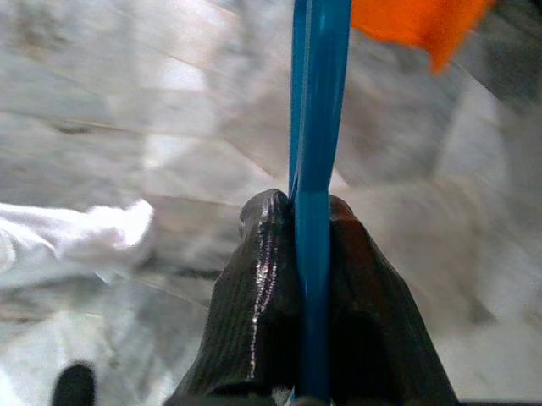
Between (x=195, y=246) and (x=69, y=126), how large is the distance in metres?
0.434

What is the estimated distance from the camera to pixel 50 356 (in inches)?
23.31

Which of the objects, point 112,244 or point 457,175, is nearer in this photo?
point 112,244

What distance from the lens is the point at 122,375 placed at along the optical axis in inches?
23.11

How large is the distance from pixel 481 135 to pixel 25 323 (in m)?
1.032

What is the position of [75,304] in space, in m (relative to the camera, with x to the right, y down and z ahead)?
(-0.354, 0.190, 0.620)

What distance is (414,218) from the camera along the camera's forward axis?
770mm

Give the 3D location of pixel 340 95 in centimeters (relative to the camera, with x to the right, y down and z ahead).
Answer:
(1.3, -1.9, 6.2)

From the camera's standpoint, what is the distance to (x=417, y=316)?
5.9 cm

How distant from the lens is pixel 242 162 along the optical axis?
0.756 meters

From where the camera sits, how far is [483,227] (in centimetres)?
77.6

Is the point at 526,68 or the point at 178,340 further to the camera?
the point at 526,68

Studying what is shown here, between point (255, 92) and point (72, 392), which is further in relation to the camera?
point (255, 92)

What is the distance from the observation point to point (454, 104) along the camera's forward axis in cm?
83.9

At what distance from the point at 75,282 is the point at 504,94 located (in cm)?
105.4

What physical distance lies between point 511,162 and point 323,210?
929 millimetres

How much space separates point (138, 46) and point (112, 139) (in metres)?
0.260

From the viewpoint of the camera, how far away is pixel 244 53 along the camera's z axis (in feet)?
2.815

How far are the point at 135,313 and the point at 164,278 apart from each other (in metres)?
0.078

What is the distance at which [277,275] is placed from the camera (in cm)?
6.1

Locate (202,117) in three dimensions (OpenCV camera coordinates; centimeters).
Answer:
(-15.9, -19.3, 79.6)
